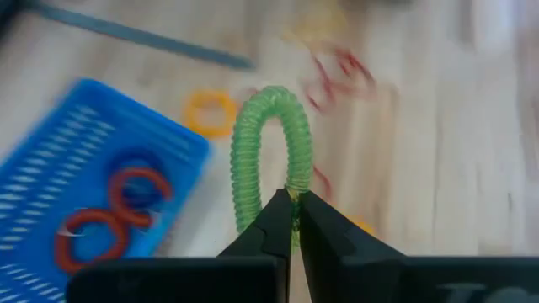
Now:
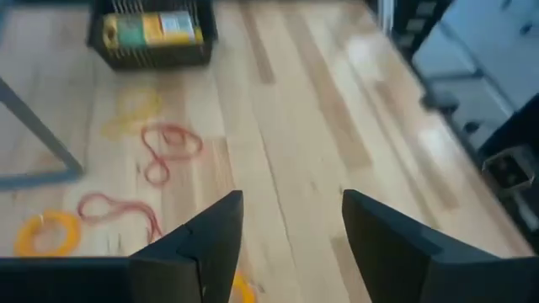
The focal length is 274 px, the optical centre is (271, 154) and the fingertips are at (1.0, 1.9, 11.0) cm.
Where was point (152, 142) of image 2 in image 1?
[325, 61]
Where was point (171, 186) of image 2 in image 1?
[331, 116]
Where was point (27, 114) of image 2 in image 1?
out of view
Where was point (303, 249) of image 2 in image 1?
[445, 239]
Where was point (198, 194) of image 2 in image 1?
[354, 136]
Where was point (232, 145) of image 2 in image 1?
[403, 99]
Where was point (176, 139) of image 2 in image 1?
[349, 68]
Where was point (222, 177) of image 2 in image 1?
[384, 129]
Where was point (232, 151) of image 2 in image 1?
[401, 107]
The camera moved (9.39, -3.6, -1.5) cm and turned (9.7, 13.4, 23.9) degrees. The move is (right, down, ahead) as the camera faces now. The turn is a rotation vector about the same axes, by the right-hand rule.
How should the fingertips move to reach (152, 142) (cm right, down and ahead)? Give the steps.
Same point in image 1: (325, 61)
Lens distortion: small
Corrected for the turn = (325, 61) rotated by (-9.7, -13.4, -23.9) degrees = (230, 109)
Shift in x = 230 - 152 = 78 px
Pixels from centre = 230 - 271 = -41 px
Depth = (focal length · move right - pixels from centre · move ahead) / shift = (274 · 9.39 - (-41) · (-1.5)) / 78 = (2572.86 - 61.5) / 78 = 2511.36 / 78 = 32.2 cm
Right of the camera = (x - centre x) · depth / focal length = (152 - 271) · 32.2 / 274 = -14.0 cm
Down from the camera = (y - centre y) · depth / focal length = (142 - 154) · 32.2 / 274 = -1.4 cm
Offset = (right, down, depth) - fingertips = (-14.0, -1.4, 32.2) - (1.0, 1.9, 11.0) = (-15.0, -3.3, 21.2) cm
Would the fingertips close on that exact spot? no
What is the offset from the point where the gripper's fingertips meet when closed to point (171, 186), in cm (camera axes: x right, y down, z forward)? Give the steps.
Same point in image 1: (331, 116)
Lens distortion: small
Corrected for the turn = (331, 116) rotated by (-9.7, -13.4, -23.9) degrees = (257, 154)
Shift in x = 257 - 171 = 86 px
Pixels from centre = 257 - 271 = -14 px
Depth = (focal length · move right - pixels from centre · move ahead) / shift = (274 · 9.39 - (-14) · (-1.5)) / 86 = (2572.86 - 21) / 86 = 2551.86 / 86 = 29.7 cm
Right of the camera = (x - centre x) · depth / focal length = (171 - 271) · 29.7 / 274 = -10.8 cm
Down from the camera = (y - centre y) · depth / focal length = (186 - 154) · 29.7 / 274 = 3.5 cm
Offset = (right, down, depth) - fingertips = (-10.8, 3.5, 29.7) - (1.0, 1.9, 11.0) = (-11.8, 1.6, 18.7) cm
Would the fingertips close on that exact spot? no
